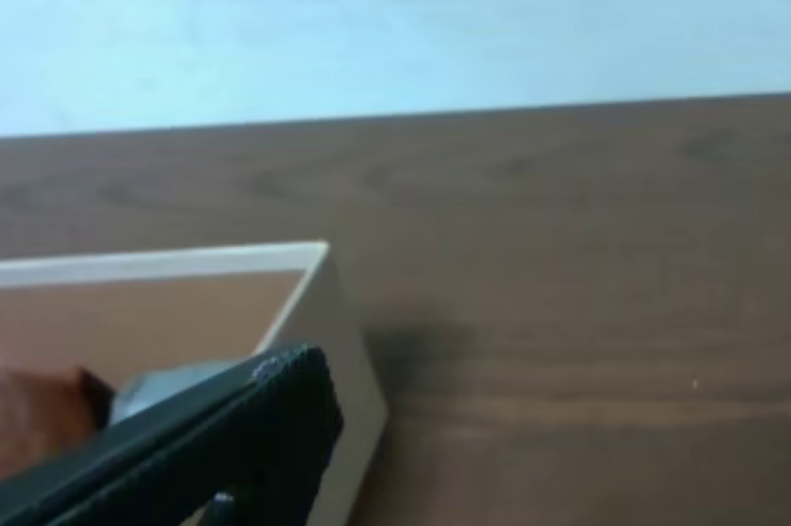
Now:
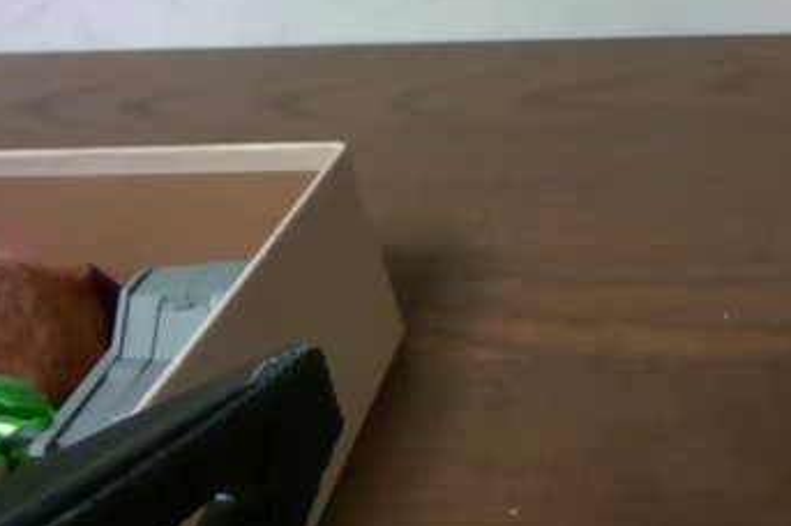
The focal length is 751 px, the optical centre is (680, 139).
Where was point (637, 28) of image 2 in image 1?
[604, 95]
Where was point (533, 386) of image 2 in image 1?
[515, 464]
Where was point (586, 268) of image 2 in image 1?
[562, 342]
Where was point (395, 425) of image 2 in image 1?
[382, 510]
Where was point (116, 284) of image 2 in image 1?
[109, 390]
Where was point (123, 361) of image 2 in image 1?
hidden
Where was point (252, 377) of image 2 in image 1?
on the gripper
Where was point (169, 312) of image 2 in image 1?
hidden
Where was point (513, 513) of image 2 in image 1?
out of view
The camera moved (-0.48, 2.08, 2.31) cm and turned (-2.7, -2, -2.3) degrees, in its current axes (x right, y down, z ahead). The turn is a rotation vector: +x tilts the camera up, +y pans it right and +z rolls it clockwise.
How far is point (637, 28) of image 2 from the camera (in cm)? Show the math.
In image 1: (604, 95)
Lens distortion: small
Without the rotation = (604, 95) rotated by (2.7, 2, 2.3) degrees = (633, 57)
Shift in y = 57 - 28 = 29 px
Pixels from centre = 57 - 139 = -82 px
Depth = (focal length · move down - pixels from centre · move ahead) / shift = (751 · 2.08 - (-82) · 2.31) / 29 = (1562.08 - (-189.42)) / 29 = 1751.5 / 29 = 60.4 cm
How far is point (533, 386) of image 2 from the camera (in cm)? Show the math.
In image 1: (515, 464)
Lens distortion: small
Without the rotation = (515, 464) rotated by (2.7, 2, 2.3) degrees = (533, 415)
Shift in y = 415 - 386 = 29 px
Pixels from centre = 415 - 139 = 276 px
Depth = (focal length · move down - pixels from centre · move ahead) / shift = (751 · 2.08 - 276 · 2.31) / 29 = (1562.08 - 637.56) / 29 = 924.52 / 29 = 31.9 cm
